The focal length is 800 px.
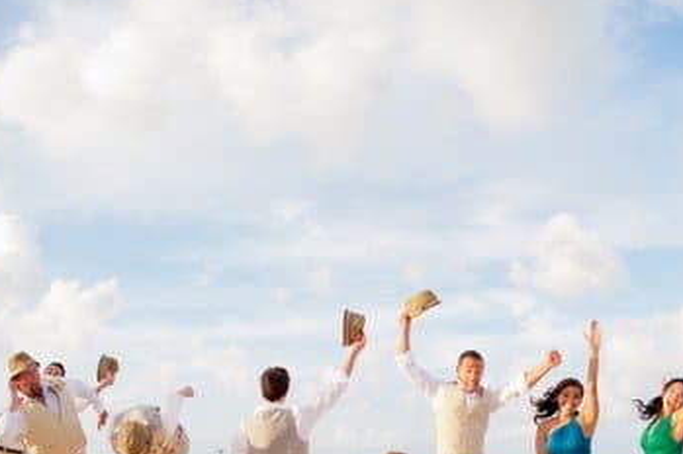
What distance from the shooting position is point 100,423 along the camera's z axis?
944cm

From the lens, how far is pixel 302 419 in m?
6.69

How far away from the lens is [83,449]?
9399mm

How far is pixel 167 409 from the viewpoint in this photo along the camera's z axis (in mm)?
8983

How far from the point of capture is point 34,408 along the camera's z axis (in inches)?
356

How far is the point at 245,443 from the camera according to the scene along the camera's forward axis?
6677 millimetres

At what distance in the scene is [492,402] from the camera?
6.96 meters
